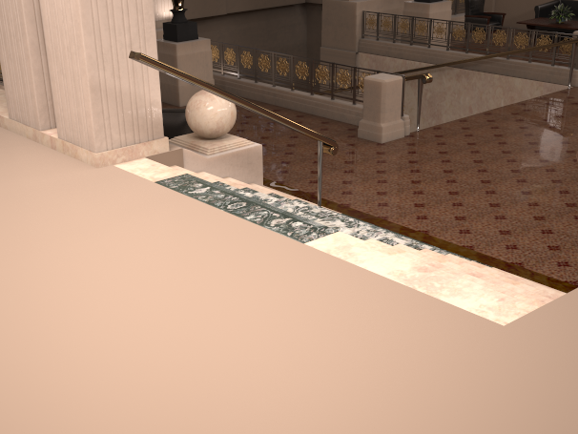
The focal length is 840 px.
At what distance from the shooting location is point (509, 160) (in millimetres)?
10526

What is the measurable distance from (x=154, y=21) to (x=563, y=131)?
661 cm

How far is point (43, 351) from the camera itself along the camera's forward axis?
167 inches

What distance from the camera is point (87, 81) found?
6.99 metres

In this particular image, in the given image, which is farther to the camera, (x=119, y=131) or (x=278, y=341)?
(x=119, y=131)

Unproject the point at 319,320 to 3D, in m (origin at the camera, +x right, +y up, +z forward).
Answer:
(0.17, -0.56, 4.54)

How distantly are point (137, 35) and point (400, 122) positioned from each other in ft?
16.7

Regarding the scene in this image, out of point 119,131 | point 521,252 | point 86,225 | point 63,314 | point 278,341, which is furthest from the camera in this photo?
point 521,252

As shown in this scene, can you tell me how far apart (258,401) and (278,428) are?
0.78 ft

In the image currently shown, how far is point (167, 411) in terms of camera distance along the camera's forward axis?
3713mm

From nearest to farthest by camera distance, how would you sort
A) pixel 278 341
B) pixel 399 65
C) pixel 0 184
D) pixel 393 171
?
pixel 278 341 < pixel 0 184 < pixel 393 171 < pixel 399 65

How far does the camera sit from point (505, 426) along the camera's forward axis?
3.59m

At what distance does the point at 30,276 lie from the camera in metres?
5.13

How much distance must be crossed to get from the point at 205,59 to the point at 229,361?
398 inches

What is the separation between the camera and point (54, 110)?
7.59m

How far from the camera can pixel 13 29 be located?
307 inches

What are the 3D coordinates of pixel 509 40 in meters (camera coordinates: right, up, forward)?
(3.80, 3.01, 15.13)

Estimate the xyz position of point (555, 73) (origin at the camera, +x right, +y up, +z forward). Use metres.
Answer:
(4.41, 2.34, 14.51)

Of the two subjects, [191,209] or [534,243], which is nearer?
[191,209]

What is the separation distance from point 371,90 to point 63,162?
5086 mm

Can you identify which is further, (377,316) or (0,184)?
(0,184)

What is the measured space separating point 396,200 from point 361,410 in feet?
18.6

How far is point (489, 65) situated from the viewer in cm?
1544
